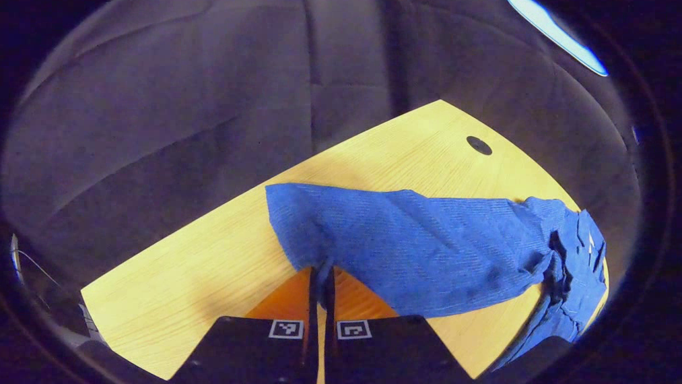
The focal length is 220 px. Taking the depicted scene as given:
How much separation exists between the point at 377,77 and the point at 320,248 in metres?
0.543

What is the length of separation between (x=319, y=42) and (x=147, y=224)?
0.690m

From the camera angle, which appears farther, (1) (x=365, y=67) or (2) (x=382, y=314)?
(1) (x=365, y=67)

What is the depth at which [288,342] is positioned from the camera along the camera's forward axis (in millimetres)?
60

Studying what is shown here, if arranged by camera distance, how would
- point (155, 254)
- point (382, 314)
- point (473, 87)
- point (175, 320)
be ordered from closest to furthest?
point (382, 314)
point (175, 320)
point (155, 254)
point (473, 87)

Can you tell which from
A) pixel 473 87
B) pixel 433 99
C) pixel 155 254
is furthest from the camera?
pixel 433 99

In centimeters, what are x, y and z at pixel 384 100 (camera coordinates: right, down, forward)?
(13.0, -29.6, 55.9)

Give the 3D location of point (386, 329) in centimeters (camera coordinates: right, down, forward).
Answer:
(2.0, 6.3, 6.9)

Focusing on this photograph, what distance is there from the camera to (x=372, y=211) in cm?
20.6

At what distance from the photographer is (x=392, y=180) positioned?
251 millimetres

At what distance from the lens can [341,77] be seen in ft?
1.634

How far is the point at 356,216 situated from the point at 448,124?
305mm

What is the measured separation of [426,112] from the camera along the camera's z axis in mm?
383

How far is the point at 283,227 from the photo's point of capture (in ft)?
0.601

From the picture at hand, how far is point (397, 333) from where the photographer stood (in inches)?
2.62

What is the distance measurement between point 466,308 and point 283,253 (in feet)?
0.572

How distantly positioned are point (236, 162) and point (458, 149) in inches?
19.63

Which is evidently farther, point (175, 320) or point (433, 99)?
point (433, 99)

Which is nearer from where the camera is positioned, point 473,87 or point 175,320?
point 175,320

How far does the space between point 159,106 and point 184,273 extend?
0.390 meters

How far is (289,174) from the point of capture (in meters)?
0.243

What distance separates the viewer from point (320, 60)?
443 millimetres

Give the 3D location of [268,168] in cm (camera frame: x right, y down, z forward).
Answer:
(-20.3, -7.5, 57.6)
